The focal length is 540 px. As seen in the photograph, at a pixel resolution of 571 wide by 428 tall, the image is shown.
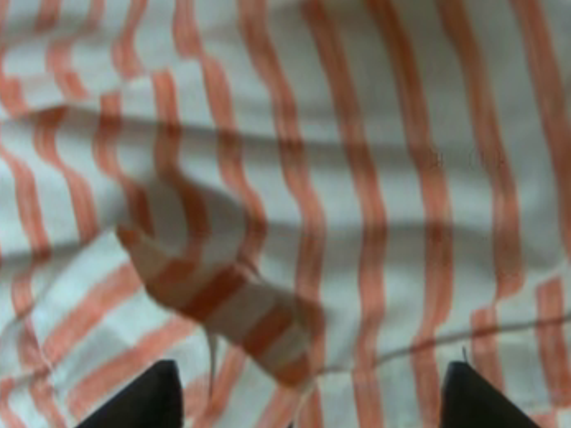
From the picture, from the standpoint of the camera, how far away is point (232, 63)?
189mm

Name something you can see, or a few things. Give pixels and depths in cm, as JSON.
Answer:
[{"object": "shirt", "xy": [283, 162], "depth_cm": 18.8}]

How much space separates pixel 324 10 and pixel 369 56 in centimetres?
2.2

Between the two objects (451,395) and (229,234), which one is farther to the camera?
(229,234)

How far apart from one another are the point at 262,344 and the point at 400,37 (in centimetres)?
11.2

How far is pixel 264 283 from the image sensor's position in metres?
0.191

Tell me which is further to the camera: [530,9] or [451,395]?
[530,9]

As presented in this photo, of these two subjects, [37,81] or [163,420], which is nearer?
[163,420]

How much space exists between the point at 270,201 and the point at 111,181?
0.061m

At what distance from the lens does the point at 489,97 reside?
6.80 inches

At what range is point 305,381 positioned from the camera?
182 mm

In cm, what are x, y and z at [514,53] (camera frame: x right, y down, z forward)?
(7.5, -5.3, 17.0)

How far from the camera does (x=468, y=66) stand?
173 mm

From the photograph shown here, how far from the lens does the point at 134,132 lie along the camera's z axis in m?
0.198

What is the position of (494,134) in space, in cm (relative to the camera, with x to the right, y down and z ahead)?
(6.9, -2.6, 17.3)

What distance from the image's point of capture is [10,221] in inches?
8.34

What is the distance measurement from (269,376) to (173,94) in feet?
0.339

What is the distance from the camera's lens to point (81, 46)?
7.33 inches
